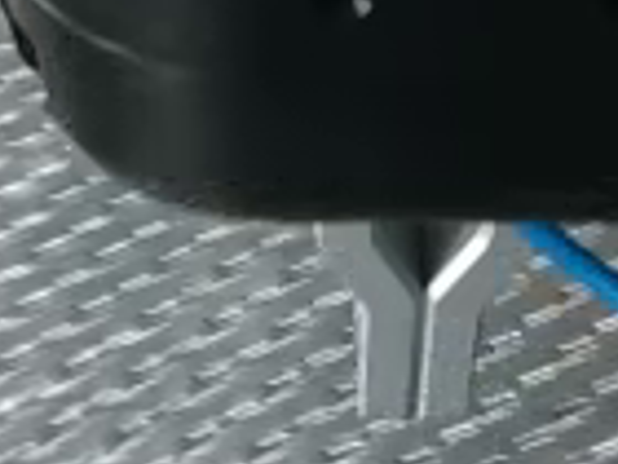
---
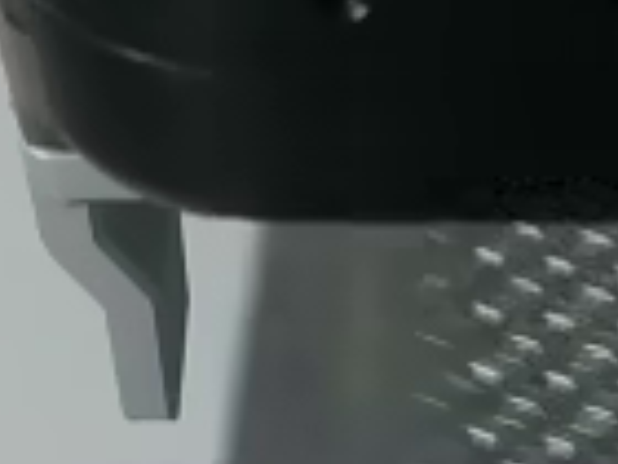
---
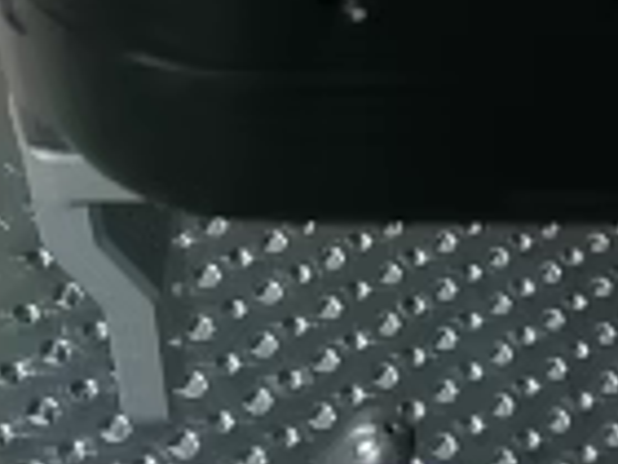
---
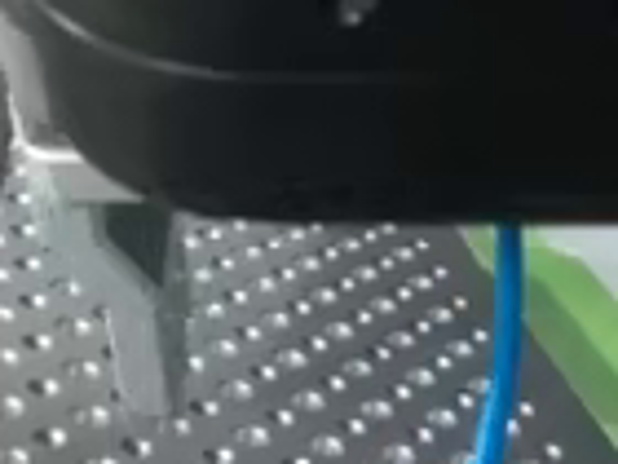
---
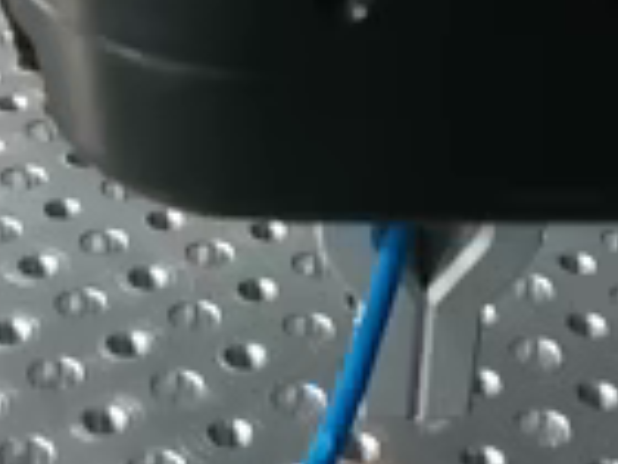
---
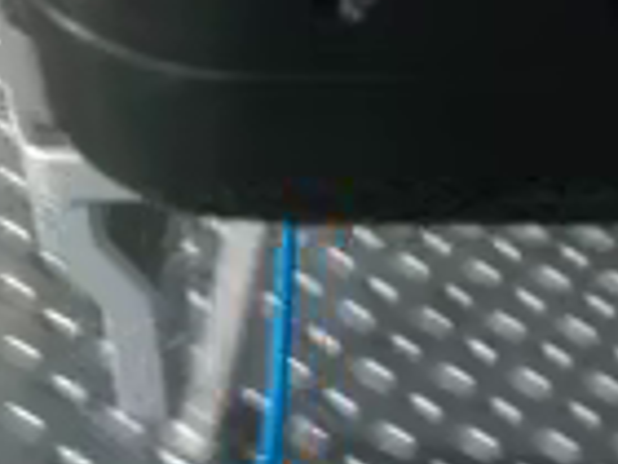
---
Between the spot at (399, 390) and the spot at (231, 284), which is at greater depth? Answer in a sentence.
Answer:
From the camera's viewpoint, the farther of the spot at (399, 390) and the spot at (231, 284) is the spot at (399, 390).
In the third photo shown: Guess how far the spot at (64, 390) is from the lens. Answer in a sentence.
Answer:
From the lens, the spot at (64, 390) is about 14.6 in away.
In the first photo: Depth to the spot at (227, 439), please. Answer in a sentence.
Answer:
The spot at (227, 439) has a depth from the camera of 14.5 in.
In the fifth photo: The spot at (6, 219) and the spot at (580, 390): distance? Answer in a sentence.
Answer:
The 3D distance between the spot at (6, 219) and the spot at (580, 390) comes to 4.4 in.
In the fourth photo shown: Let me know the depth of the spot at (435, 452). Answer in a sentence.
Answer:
From where the picture was taken, the spot at (435, 452) is about 13.6 in away.
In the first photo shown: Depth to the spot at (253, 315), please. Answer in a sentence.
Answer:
From the lens, the spot at (253, 315) is about 15.4 in away.
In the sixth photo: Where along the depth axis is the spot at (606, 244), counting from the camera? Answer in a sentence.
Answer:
In camera coordinates, the spot at (606, 244) has a depth of 14.5 in.
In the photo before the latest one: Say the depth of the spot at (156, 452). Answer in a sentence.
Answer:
The z-distance from the camera to the spot at (156, 452) is 8.0 in.
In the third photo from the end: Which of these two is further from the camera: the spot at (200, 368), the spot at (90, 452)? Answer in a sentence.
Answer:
Looking at the spot at (200, 368) and the spot at (90, 452), the one further back is the spot at (200, 368).
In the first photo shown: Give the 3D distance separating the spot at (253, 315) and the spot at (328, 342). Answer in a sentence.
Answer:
The actual distance between the spot at (253, 315) and the spot at (328, 342) is close to 1.0 in.
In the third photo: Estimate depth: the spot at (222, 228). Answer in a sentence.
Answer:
The spot at (222, 228) lies at roughly 16.9 in from the camera.
